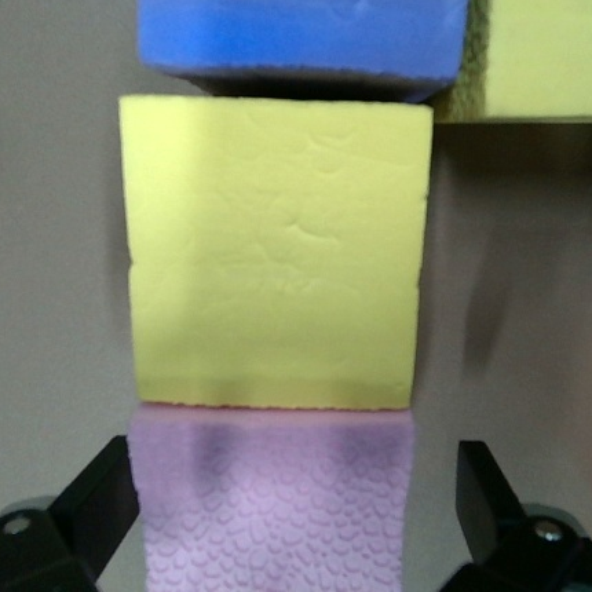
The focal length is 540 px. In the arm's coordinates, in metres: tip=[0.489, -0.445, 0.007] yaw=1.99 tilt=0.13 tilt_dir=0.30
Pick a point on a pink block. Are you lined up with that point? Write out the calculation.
Pink block: pixel (262, 499)
Spot straight below the gripper: (304, 443)
Offset right in the image ≈ -0.004 m
Offset up in the image ≈ 0.026 m (measured in the arm's xy plane; from this camera angle, the point appears below the landing spot)
Image right, in the arm's axes = (cos(yaw), sin(yaw)) = (cos(1.99), sin(1.99)) = (-0.407, 0.913)
Image up, in the arm's axes = (-sin(yaw), cos(yaw)) = (-0.913, -0.407)
Move = offset right · image right + offset up · image up = -0.004 · (-0.407, 0.913) + 0.026 · (-0.913, -0.407) = (-0.022, -0.014) m
Target = tip + move = (0.489, -0.445) + (-0.022, -0.014) = (0.467, -0.459) m
Distance to move = √((-0.022)² + (-0.014)²) = 0.026 m
Lined up (within 0.02 m)? 0.026 ≥ 0.02, so no
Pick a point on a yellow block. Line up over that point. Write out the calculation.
Yellow block: pixel (277, 212)
Spot straight below the gripper: (304, 443)
Offset right in the image ≈ 0.002 m
Offset up in the image ≈ 0.085 m
Image right, in the arm's axes = (cos(yaw), sin(yaw)) = (cos(1.99), sin(1.99)) = (-0.407, 0.913)
Image up, in the arm's axes = (-sin(yaw), cos(yaw)) = (-0.913, -0.407)
Move = offset right · image right + offset up · image up = 0.002 · (-0.407, 0.913) + 0.085 · (-0.913, -0.407) = (-0.078, -0.033) m
Target = tip + move = (0.489, -0.445) + (-0.078, -0.033) = (0.411, -0.478) m
Distance to move = √((-0.078)² + (-0.033)²) = 0.085 m
Lined up before moving (within 0.02 m)? 0.085 ≥ 0.02, so no
